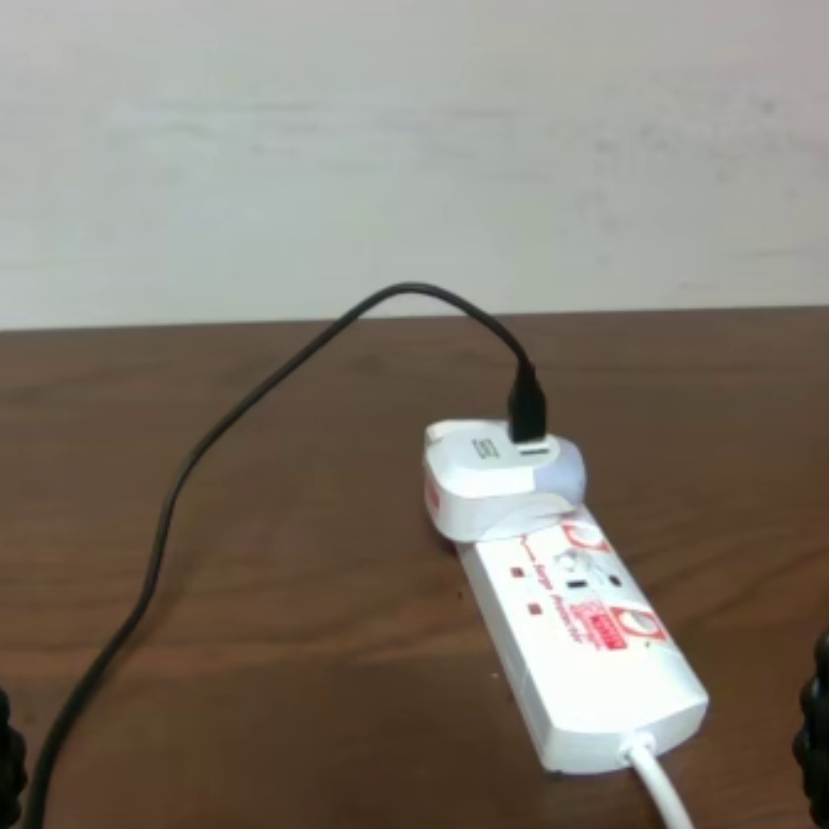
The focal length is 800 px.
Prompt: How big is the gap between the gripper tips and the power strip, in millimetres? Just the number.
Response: 215

